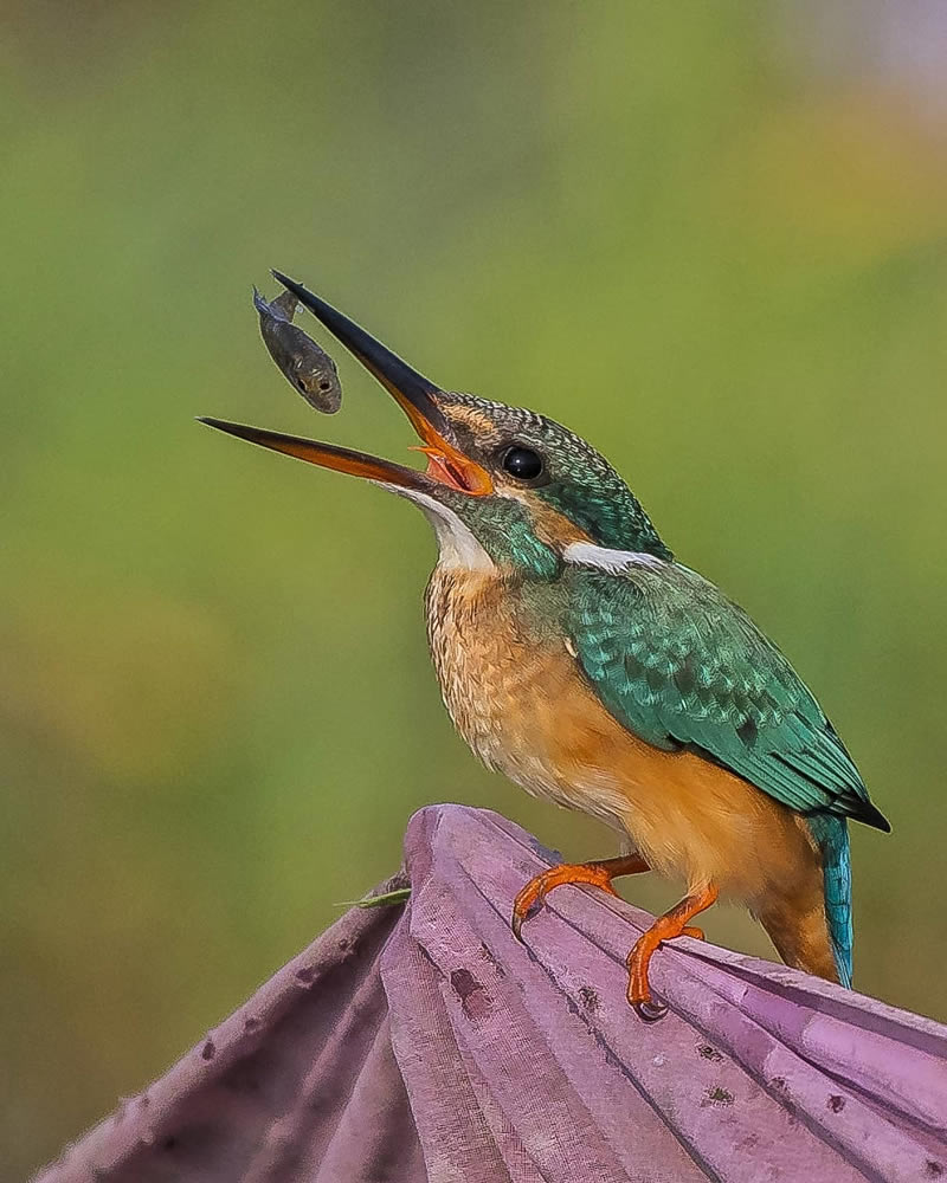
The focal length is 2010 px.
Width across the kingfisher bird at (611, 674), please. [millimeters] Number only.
49
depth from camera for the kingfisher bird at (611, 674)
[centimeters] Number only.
33.4
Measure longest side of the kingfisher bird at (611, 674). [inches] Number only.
6.1
